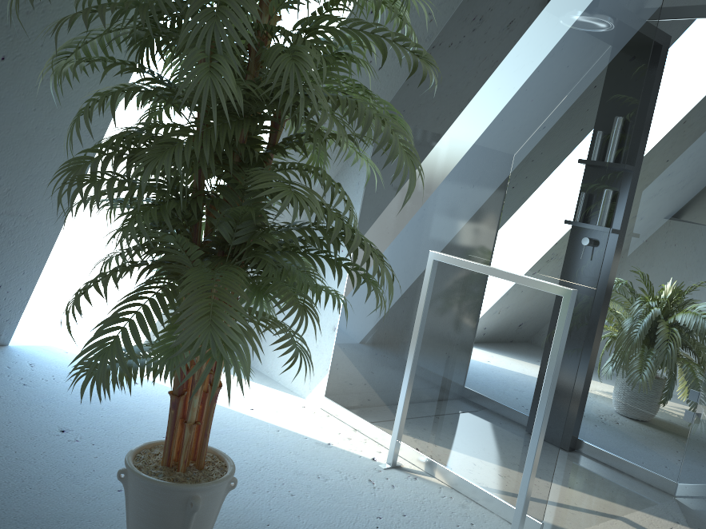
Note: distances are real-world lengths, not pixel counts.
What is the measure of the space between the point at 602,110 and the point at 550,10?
1.47 feet

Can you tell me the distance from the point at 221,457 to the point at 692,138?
2.43 metres

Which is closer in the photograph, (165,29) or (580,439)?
(165,29)

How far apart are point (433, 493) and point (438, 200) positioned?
112cm

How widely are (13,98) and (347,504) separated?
5.78ft

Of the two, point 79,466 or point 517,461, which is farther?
point 517,461

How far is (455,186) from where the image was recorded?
9.12 feet

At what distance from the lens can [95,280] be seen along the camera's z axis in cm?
181

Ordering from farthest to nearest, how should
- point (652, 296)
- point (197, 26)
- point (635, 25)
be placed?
1. point (652, 296)
2. point (635, 25)
3. point (197, 26)

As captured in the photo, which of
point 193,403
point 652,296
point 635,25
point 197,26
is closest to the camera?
point 197,26

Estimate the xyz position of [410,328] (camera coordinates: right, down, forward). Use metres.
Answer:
(0.24, 0.26, 2.91)

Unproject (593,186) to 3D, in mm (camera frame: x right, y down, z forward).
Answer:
(793, -257, 2328)

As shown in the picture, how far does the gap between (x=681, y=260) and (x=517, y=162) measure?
41.5 inches

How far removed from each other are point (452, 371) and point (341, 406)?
0.68m

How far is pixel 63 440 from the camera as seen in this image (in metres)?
2.46

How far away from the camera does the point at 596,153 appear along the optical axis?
2.33m

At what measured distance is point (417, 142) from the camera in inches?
116

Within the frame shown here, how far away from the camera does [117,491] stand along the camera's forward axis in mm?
2177

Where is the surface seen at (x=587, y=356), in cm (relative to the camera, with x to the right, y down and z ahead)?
(110, 44, 334)

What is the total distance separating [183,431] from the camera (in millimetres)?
1882

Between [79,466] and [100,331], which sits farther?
[79,466]

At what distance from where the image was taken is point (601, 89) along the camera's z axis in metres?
2.33

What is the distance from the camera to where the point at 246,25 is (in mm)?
1403
